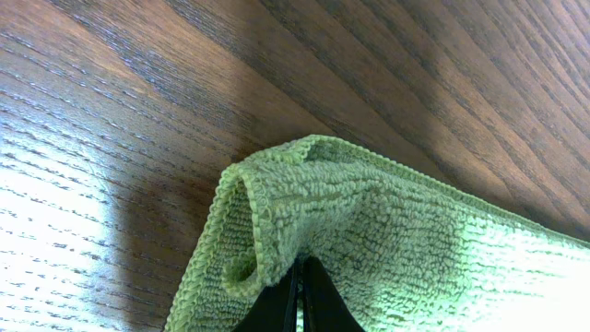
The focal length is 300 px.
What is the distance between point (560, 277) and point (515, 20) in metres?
0.126

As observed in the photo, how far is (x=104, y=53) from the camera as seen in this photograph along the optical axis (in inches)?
2.85

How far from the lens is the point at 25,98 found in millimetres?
68

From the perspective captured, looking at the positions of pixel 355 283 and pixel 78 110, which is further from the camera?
pixel 355 283

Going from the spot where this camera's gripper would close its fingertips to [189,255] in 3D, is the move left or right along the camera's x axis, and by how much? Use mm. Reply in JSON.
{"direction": "left", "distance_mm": 31}

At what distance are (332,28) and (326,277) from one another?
7.3 cm

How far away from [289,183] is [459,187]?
0.086m

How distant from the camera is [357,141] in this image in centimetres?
10.3

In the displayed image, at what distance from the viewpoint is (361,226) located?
0.096m

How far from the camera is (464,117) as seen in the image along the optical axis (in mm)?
119

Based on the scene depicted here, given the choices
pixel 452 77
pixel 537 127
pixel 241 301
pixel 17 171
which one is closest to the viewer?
pixel 17 171

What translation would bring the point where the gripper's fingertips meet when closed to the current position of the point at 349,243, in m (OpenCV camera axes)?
(0.018, -0.009, 0.001)

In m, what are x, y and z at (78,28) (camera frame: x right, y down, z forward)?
(-0.051, -0.033, 0.070)

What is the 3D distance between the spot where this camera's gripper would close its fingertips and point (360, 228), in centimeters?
2.5

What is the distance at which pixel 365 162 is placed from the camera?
0.100m

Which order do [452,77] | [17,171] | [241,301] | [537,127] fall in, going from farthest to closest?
[537,127] → [452,77] → [241,301] → [17,171]

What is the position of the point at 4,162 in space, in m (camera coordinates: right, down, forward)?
(-0.068, -0.001, 0.069)

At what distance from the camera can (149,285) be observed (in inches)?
3.39

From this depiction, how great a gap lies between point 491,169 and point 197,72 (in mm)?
126

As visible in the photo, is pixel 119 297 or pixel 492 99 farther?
pixel 492 99

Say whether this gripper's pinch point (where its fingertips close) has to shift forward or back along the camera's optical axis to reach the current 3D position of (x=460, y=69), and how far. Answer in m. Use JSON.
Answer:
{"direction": "forward", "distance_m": 0.019}

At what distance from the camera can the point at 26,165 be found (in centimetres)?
7.0

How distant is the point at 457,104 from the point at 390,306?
3.22 inches

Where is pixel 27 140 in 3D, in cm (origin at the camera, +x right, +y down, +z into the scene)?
(-6.4, -0.6, 7.0)

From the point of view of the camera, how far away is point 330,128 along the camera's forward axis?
0.323 feet
